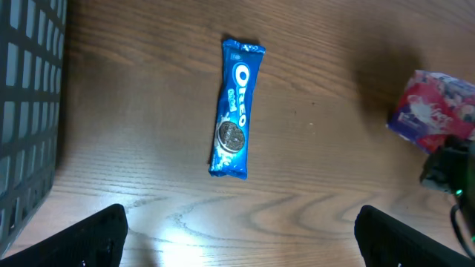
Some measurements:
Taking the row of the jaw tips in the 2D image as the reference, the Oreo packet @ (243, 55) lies above it.
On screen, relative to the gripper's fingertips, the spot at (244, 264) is lower.
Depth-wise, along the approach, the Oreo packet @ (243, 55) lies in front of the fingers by 0.286 meters.
